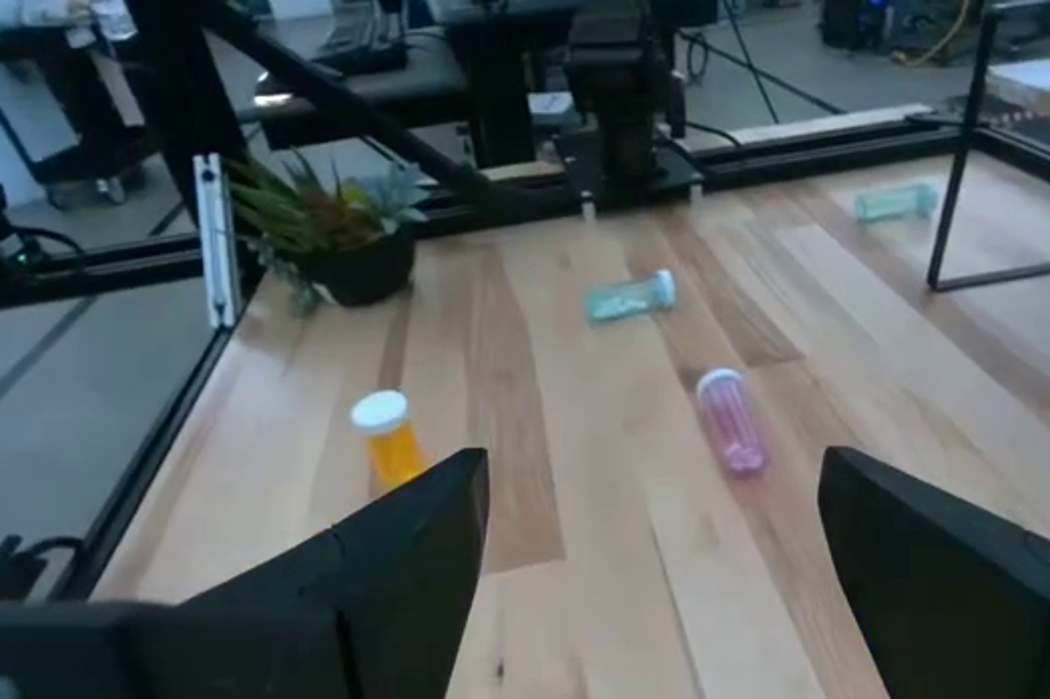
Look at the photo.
(1) Not the length, the width: how wide is the pink bottle seen at (729, 422)? (Unit: cm)
Solution: 2.8
(2) the depth at the teal bottle seen at (631, 300)? (Unit: cm)
Solution: 47.6
(3) Along its longest axis, how long is the pink bottle seen at (729, 422)? (Unit: cm)
Solution: 6.3
